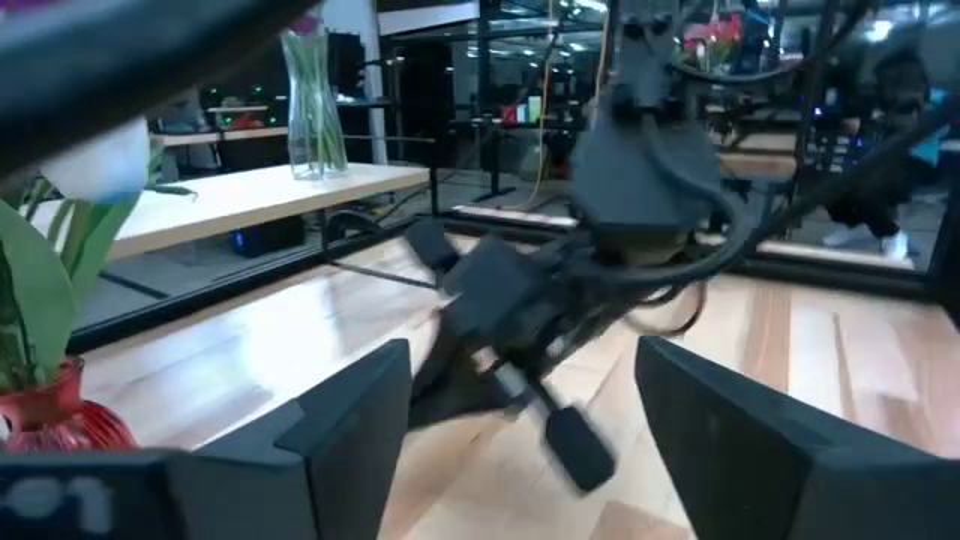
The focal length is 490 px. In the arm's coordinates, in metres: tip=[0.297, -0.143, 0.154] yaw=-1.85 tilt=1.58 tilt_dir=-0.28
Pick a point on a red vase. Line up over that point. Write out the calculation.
Red vase: at (62, 422)
Going straight down, the gripper lands: below the image
Offset right in the image ~ -0.208 m
Offset up in the image ~ 0.095 m
Image right, in the arm's axes = (cos(yaw), sin(yaw)) = (cos(-1.85), sin(-1.85)) = (-0.276, -0.961)
Image up, in the arm's axes = (-sin(yaw), cos(yaw)) = (0.961, -0.276)
Move = offset right * image right + offset up * image up = -0.208 * (-0.276, -0.961) + 0.095 * (0.961, -0.276) = (0.149, 0.174) m
Target = tip + move = (0.297, -0.143) + (0.149, 0.174) = (0.446, 0.031) m
Distance to move = sqrt(0.149**2 + 0.174**2) = 0.229 m
Lined up already (within 0.02 m)? 0.229 >= 0.02, so no
